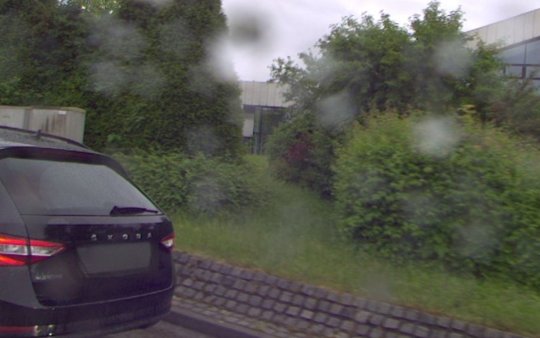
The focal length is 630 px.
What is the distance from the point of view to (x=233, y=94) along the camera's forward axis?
10.1 m

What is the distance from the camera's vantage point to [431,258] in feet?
23.0

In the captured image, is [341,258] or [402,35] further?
[402,35]

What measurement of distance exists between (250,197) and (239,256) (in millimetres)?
2899

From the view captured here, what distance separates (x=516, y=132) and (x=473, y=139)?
9.23 feet

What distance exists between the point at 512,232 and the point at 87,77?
7193 millimetres

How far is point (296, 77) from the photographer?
15582 mm

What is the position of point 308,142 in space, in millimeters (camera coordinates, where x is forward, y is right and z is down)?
(14852, 902, -607)

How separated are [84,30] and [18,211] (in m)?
8.31

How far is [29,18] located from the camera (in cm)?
1114

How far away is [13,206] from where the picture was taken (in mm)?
3323

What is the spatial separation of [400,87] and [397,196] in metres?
4.40

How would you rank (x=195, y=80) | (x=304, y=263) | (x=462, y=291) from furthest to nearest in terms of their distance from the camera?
(x=195, y=80) > (x=304, y=263) > (x=462, y=291)

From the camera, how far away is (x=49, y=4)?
11.4 m

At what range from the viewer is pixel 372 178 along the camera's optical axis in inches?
293

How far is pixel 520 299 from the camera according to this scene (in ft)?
19.5

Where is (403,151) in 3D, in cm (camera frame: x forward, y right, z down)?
(725, 155, -20)

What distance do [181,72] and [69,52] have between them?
2489 mm

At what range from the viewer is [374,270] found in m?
6.34

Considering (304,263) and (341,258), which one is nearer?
(304,263)

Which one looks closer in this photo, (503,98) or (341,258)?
(341,258)

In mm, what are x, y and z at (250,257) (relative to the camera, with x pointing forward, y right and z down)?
(6465, -194, 878)

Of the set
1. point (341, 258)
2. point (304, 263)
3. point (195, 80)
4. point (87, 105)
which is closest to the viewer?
point (304, 263)
